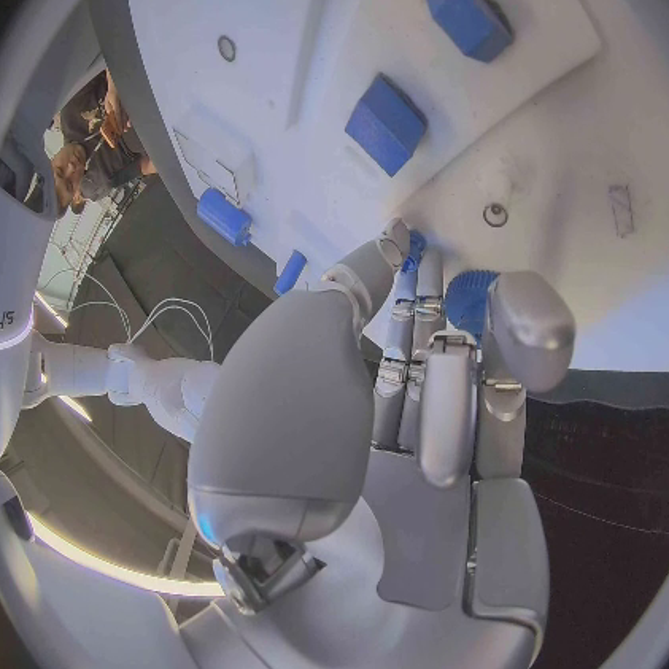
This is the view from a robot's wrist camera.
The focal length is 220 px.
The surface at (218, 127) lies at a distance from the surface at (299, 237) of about 4.3 in.
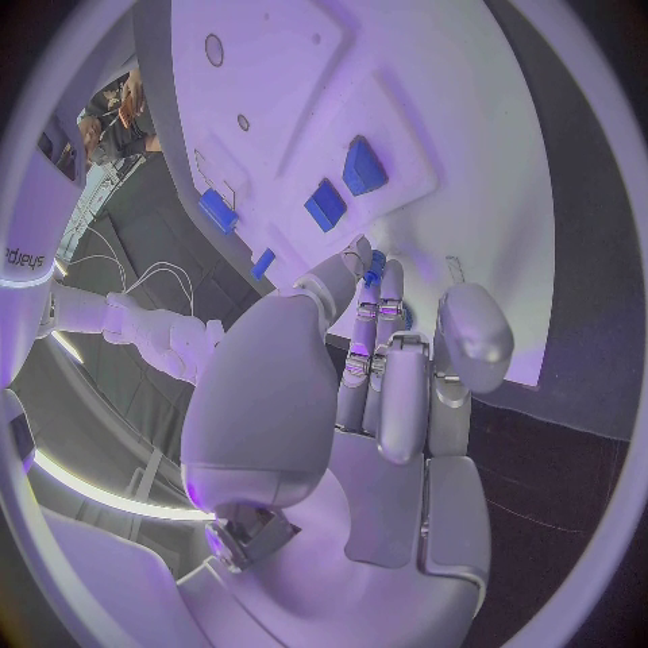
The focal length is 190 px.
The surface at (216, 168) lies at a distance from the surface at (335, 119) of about 5.9 in.
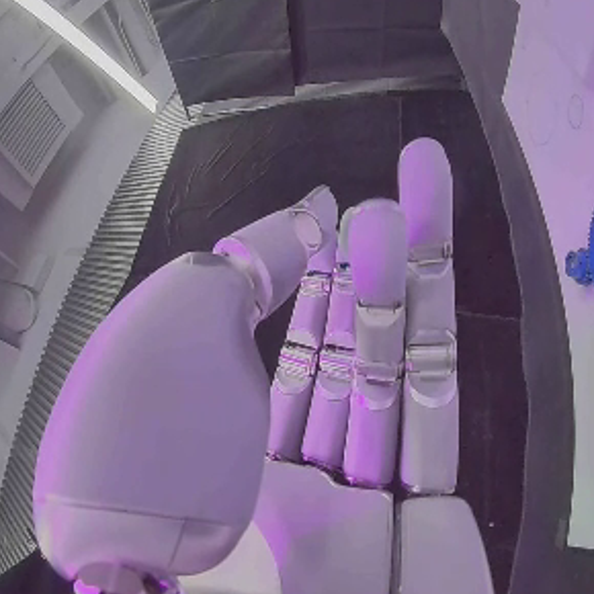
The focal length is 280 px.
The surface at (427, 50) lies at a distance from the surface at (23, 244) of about 83.4 in.
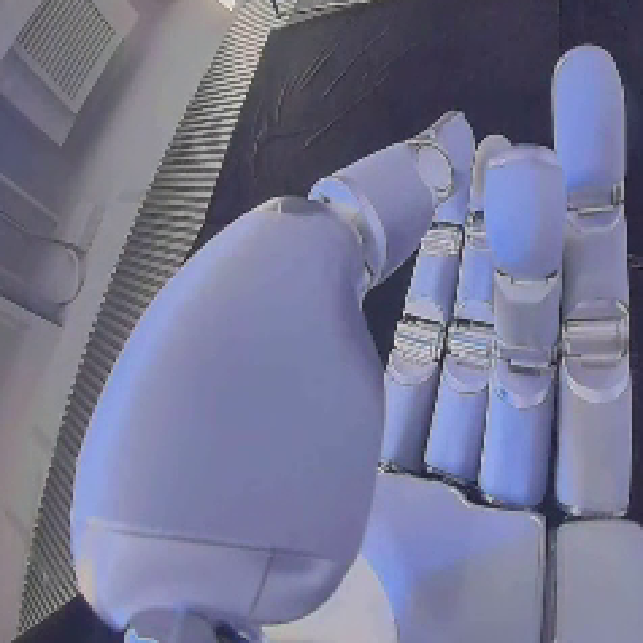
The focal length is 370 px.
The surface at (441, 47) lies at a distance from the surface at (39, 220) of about 67.1 in.
